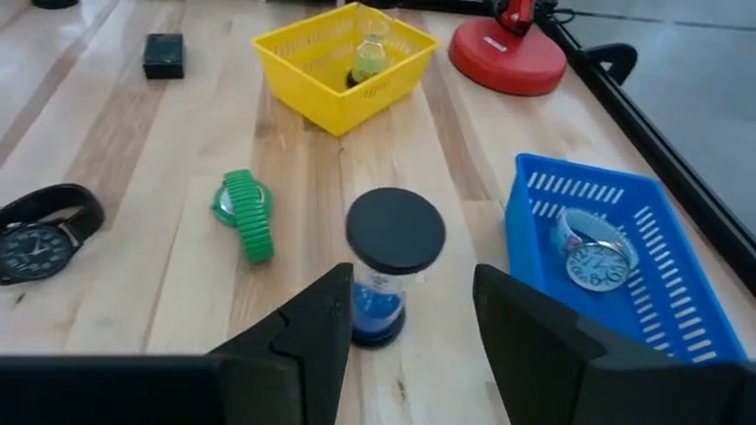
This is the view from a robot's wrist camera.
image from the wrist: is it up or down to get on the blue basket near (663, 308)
Down.
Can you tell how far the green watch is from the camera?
248 millimeters.
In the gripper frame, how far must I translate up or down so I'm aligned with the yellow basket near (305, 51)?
Up: 76 millimeters.
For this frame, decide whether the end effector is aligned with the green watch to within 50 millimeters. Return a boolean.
False
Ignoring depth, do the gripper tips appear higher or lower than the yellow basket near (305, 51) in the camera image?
Lower.
